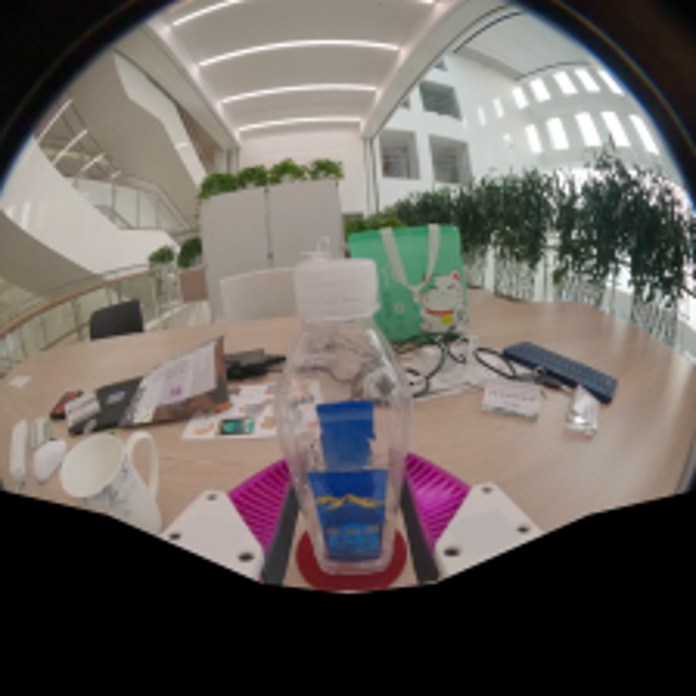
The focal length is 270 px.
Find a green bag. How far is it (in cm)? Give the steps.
Pixel: (417, 268)
Edge pixels: (402, 228), (416, 333)
Size in pixels = sqrt((416 - 402)^2 + (333 - 228)^2) = 106 px
Actual size ≈ 23.0 cm
Distance from the camera = focal length * actual size / size in pixels = 270 * 23.0 / 106 = 58.6 cm
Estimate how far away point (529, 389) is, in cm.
33.6
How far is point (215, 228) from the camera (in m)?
2.52
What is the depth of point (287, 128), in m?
4.89
